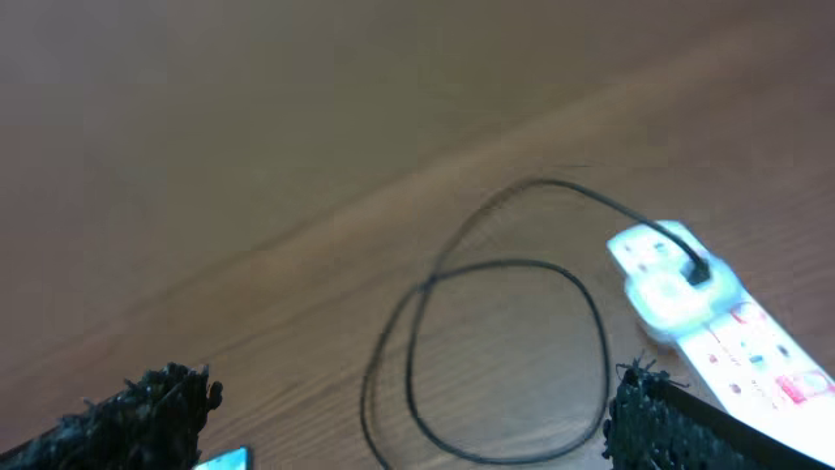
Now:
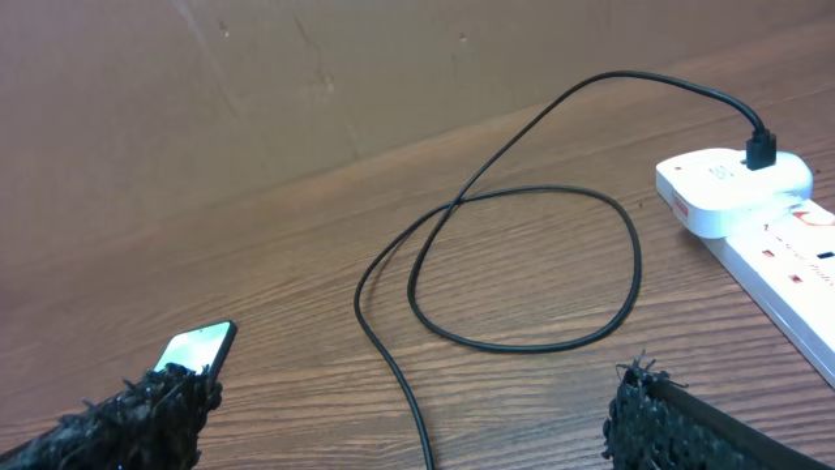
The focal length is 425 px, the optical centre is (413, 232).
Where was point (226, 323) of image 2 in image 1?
[242, 448]
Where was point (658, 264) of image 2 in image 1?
[622, 353]
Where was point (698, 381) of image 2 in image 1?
out of view
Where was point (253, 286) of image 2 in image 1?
[255, 396]
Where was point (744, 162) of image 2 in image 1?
[685, 276]
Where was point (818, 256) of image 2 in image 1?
[750, 360]
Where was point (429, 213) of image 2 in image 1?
[407, 295]
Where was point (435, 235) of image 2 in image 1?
[418, 324]
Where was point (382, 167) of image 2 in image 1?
[347, 233]
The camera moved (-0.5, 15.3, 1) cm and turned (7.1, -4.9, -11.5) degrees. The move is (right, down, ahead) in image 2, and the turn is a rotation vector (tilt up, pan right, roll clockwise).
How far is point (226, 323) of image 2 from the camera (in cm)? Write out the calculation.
Same point in image 1: (242, 448)
Lens distortion: small
Without the rotation = (242, 448) rotated by (-7.1, 4.9, 11.5) degrees = (227, 472)
Shift in y = 472 - 323 = 149 px
Pixels from centre = 472 - 232 = 240 px
Depth = (focal length * move down - pixels from centre * move ahead) / shift = (425 * 15.3 - 240 * 1) / 149 = (6502.5 - 240) / 149 = 6262.5 / 149 = 42.0 cm
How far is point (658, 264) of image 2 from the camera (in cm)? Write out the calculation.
Same point in image 1: (622, 353)
Lens distortion: small
Without the rotation = (622, 353) rotated by (-7.1, 4.9, 11.5) degrees = (644, 467)
Shift in y = 467 - 264 = 203 px
Pixels from centre = 467 - 232 = 235 px
Depth = (focal length * move down - pixels from centre * move ahead) / shift = (425 * 15.3 - 235 * 1) / 203 = (6502.5 - 235) / 203 = 6267.5 / 203 = 30.9 cm
